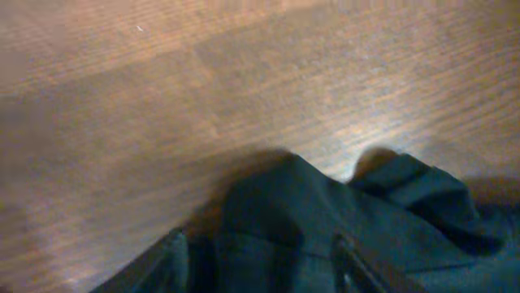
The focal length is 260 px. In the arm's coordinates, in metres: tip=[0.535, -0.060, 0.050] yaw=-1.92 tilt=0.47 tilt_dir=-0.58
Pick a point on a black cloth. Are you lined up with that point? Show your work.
Black cloth: at (284, 211)
Going straight down, the gripper lands at: (249, 211)
Offset right in the image ~ 0.019 m
Offset up in the image ~ 0.001 m
Image right, in the arm's axes = (cos(yaw), sin(yaw)) = (cos(-1.92), sin(-1.92)) = (-0.342, -0.940)
Image up, in the arm's axes = (-sin(yaw), cos(yaw)) = (0.940, -0.342)
Move = offset right * image right + offset up * image up = 0.019 * (-0.342, -0.940) + 0.001 * (0.940, -0.342) = (-0.006, -0.018) m
Target = tip + move = (0.535, -0.060) + (-0.006, -0.018) = (0.529, -0.078) m
Length of the move = sqrt((-0.006)**2 + (-0.018)**2) = 0.019 m
Lined up (within 0.02 m)? 0.019 < 0.02, so yes
